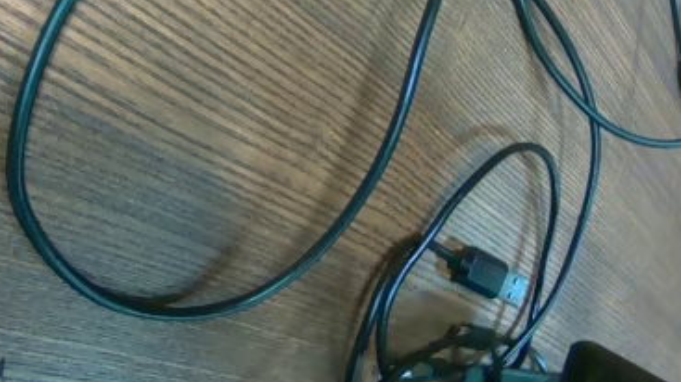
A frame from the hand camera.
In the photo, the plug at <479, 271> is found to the right of the gripper.
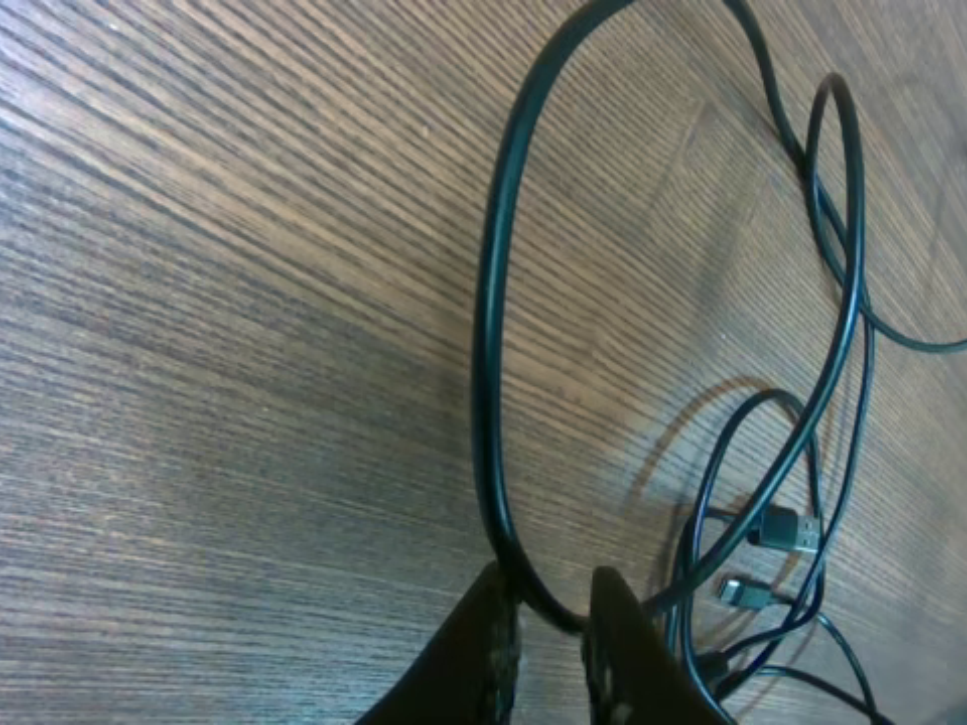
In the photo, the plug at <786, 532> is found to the right of the gripper.
